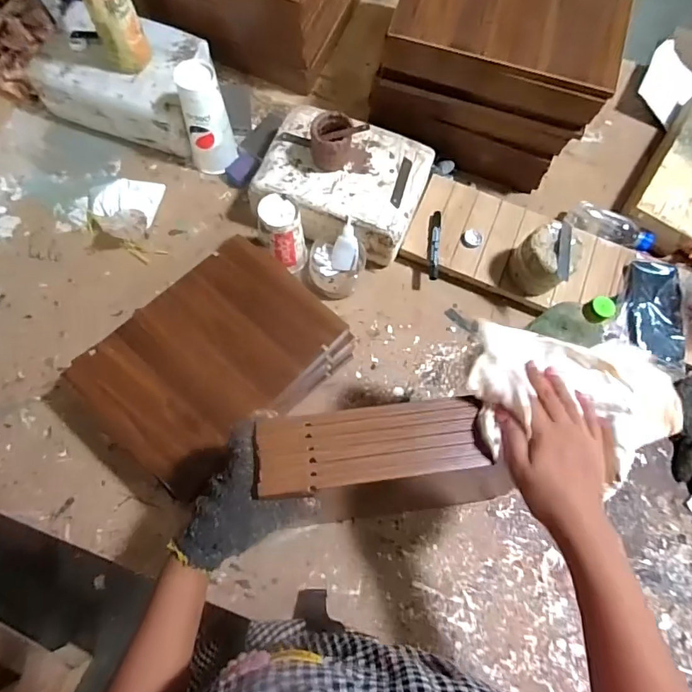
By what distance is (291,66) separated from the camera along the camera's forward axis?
863 mm

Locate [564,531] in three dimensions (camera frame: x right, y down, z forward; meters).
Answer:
(0.189, 0.161, 0.391)

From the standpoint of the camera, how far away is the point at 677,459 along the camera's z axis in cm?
70.7

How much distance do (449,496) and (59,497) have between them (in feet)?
1.790

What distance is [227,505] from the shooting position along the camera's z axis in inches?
16.34

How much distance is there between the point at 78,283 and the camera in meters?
0.714

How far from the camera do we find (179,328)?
607 mm

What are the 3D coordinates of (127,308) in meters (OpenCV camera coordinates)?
(-0.354, -0.059, 0.713)

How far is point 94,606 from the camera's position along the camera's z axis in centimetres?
125.8

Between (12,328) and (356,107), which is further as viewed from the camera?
(356,107)

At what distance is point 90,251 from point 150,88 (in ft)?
0.951

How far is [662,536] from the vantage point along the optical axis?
67.2 centimetres

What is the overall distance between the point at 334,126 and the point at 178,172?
313 mm

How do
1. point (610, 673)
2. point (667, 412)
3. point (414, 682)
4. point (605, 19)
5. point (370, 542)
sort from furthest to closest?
point (605, 19)
point (370, 542)
point (667, 412)
point (610, 673)
point (414, 682)

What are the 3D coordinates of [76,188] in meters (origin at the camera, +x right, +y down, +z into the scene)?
(-0.473, -0.275, 0.777)

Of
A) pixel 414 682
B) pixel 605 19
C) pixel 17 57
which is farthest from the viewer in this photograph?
pixel 17 57

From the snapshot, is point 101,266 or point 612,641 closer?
point 612,641

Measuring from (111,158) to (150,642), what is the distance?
0.779m

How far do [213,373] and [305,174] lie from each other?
1.160ft

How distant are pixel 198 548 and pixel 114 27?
0.754 meters

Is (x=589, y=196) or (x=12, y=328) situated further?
(x=589, y=196)

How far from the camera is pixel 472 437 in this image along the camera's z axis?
450 mm

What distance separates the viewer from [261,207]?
0.665 meters
